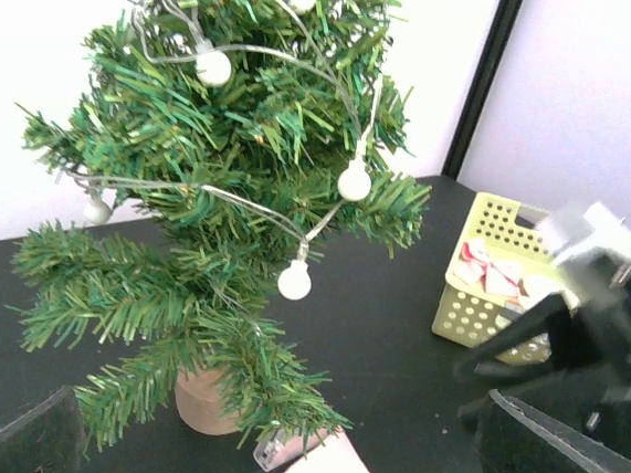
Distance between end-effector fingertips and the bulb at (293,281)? 110 millimetres
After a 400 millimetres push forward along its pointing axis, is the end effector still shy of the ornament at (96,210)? no
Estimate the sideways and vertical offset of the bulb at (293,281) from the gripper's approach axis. right: 4 millimetres and down: 21 millimetres
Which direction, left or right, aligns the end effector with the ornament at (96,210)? left
